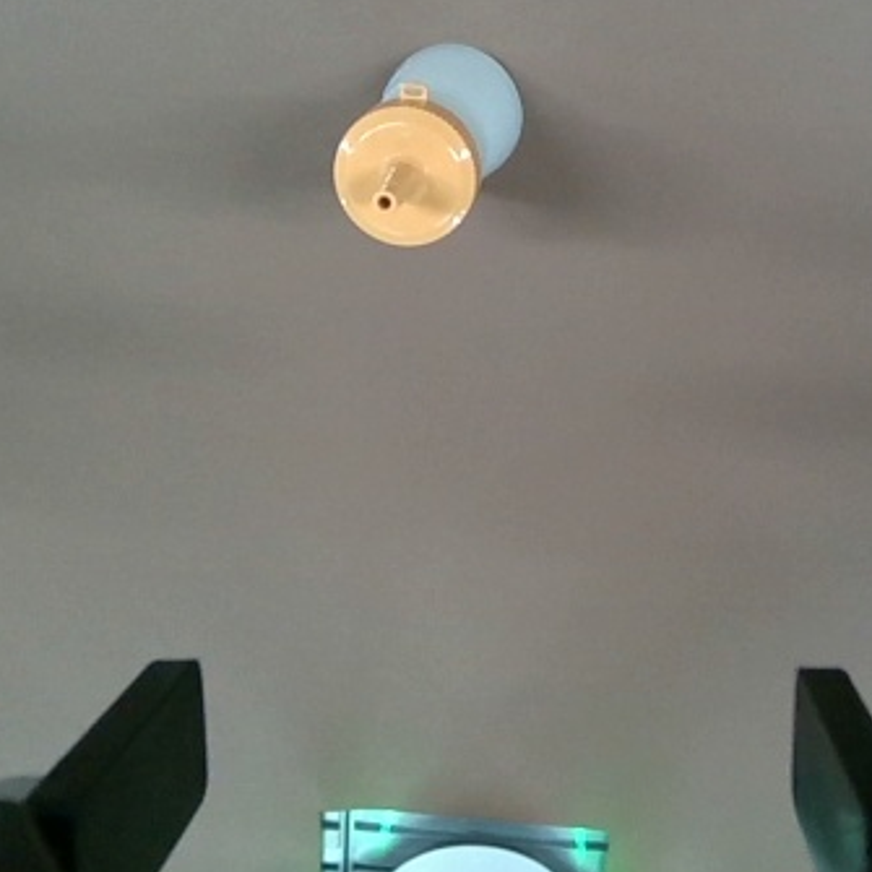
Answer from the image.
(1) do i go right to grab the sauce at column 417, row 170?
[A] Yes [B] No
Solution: [B]
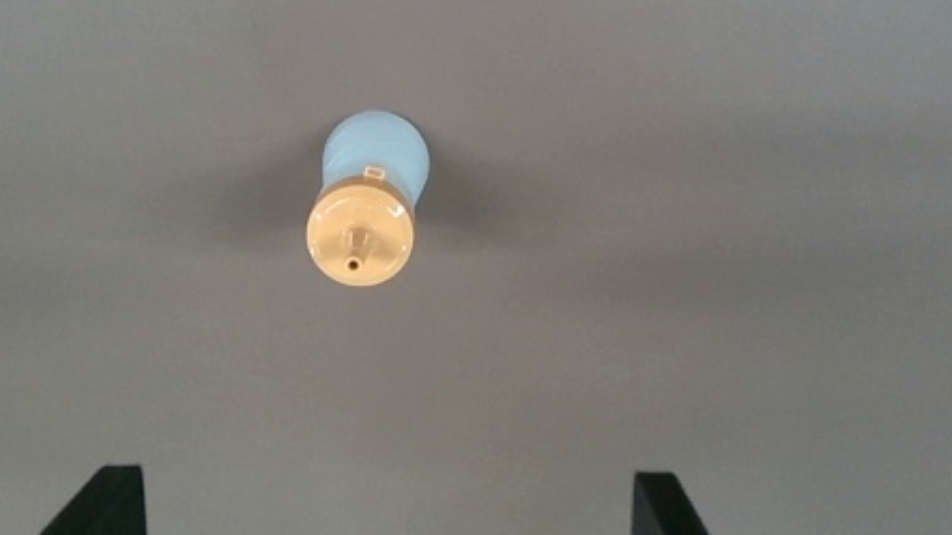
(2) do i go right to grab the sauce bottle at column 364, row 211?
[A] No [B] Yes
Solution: [A]
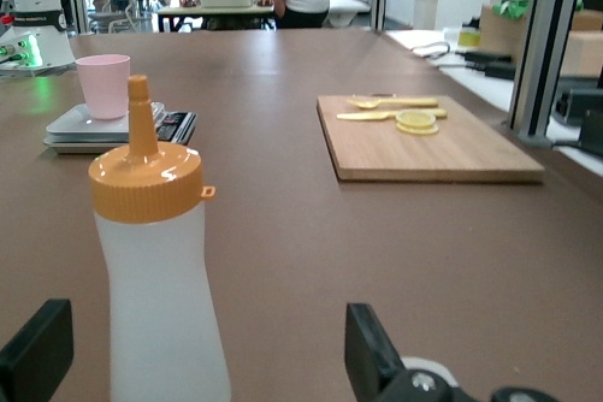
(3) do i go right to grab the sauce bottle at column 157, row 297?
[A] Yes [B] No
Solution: [B]
